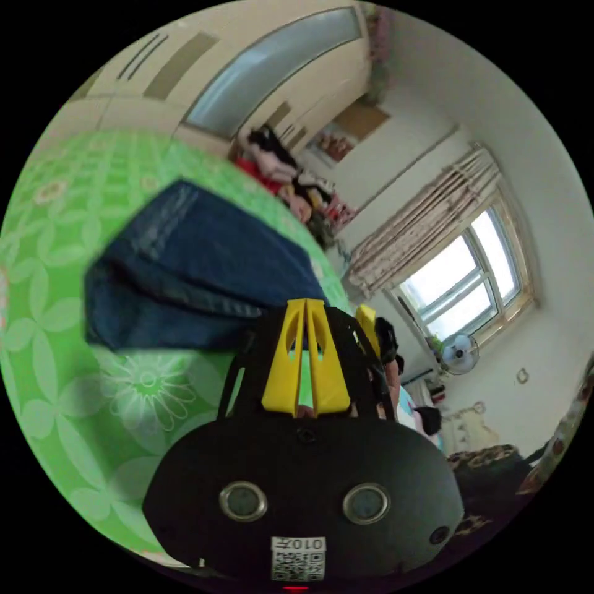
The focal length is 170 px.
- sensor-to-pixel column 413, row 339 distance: 2.59 m
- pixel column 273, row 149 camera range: 1.29 m
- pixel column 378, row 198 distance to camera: 2.15 m
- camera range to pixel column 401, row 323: 2.62 m
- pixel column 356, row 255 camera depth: 2.43 m
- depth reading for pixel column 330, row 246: 2.35 m
